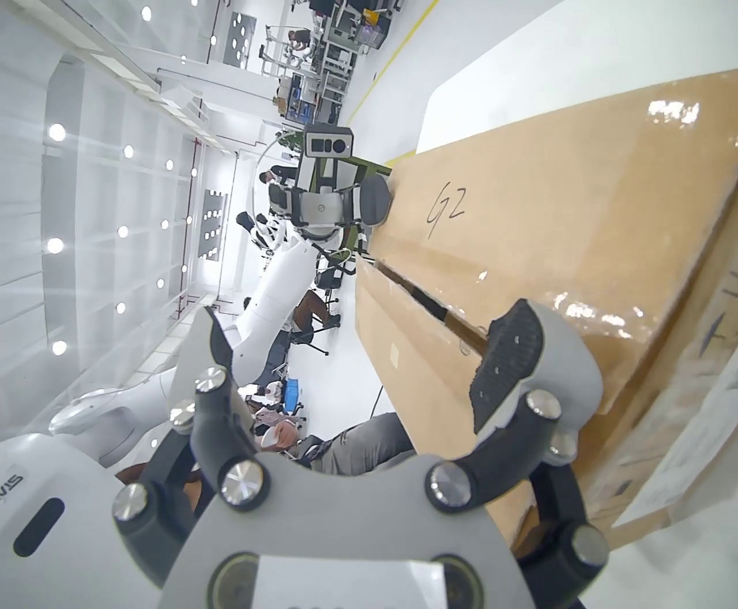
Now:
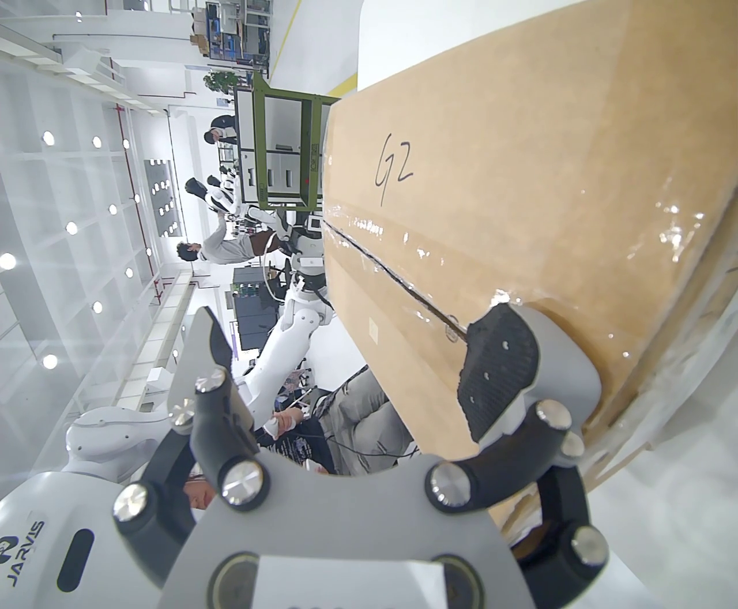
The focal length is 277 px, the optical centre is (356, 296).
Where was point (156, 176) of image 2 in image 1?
[212, 204]
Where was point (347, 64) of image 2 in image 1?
[404, 143]
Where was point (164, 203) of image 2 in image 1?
[211, 229]
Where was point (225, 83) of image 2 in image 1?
[293, 141]
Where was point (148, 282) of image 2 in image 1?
[174, 296]
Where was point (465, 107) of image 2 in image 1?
[519, 157]
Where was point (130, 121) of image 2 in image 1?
[203, 154]
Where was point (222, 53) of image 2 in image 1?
[296, 117]
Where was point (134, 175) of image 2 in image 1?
[193, 200]
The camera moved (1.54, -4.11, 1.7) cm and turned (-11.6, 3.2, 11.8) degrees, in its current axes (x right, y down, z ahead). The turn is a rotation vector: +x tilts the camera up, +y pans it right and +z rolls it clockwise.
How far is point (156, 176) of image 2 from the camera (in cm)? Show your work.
Match in image 1: (212, 204)
Lens distortion: small
Without the rotation = (212, 204) rotated by (11.6, -3.2, -11.8) degrees = (154, 171)
Disparity in y = 171 - 176 = -5 px, too small to triangulate
Estimated depth ≈ 553.4 cm
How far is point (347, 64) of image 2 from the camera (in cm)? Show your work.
Match in image 1: (404, 143)
Lens distortion: too large to triangulate
Estimated depth ≈ 219.6 cm
